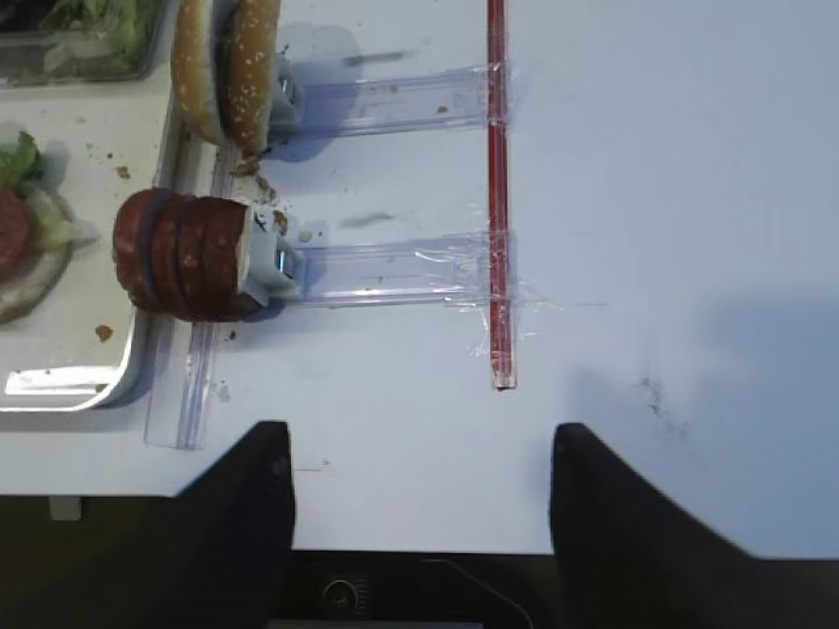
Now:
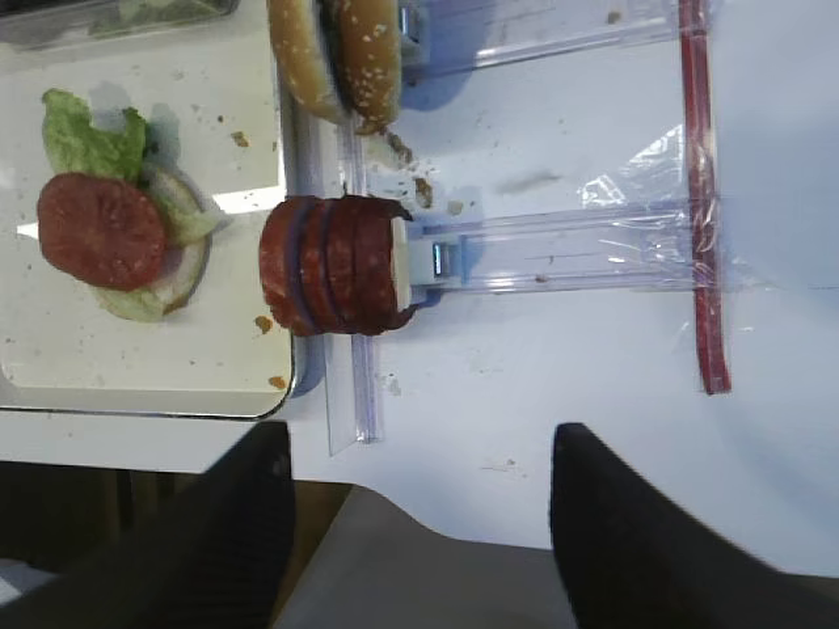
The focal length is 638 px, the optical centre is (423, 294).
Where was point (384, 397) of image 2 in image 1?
[212, 403]
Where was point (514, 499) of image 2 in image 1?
[323, 500]
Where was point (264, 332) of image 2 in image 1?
[102, 340]
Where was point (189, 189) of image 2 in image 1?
[63, 209]
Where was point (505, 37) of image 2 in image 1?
[362, 116]
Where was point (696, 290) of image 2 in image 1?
[492, 304]
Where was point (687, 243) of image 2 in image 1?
[487, 269]
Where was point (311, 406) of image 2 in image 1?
[134, 415]
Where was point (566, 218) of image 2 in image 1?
[396, 247]
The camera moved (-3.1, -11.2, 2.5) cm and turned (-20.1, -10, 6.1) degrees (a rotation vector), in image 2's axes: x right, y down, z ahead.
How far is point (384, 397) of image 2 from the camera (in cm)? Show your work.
Match in image 1: (212, 403)
Lens distortion: small
Without the rotation = (212, 403) rotated by (20.1, 10, -6.1) degrees = (331, 192)
Disparity in y = 192 - 397 = -205 px
Pixels from centre = 192 - 294 = -102 px
Depth = (focal length * move down - pixels from centre * move ahead) / disparity = (638 * (-11.2) - (-102) * 2.5) / (-205) = (-7145.6 - (-255)) / (-205) = -6890.6 / (-205) = 33.6 cm
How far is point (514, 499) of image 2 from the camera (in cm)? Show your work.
Match in image 1: (323, 500)
Lens distortion: small
Without the rotation = (323, 500) rotated by (20.1, 10, -6.1) degrees = (448, 271)
Disparity in y = 271 - 499 = -228 px
Pixels from centre = 271 - 294 = -23 px
Depth = (focal length * move down - pixels from centre * move ahead) / disparity = (638 * (-11.2) - (-23) * 2.5) / (-228) = (-7145.6 - (-57.5)) / (-228) = -7088.1 / (-228) = 31.1 cm
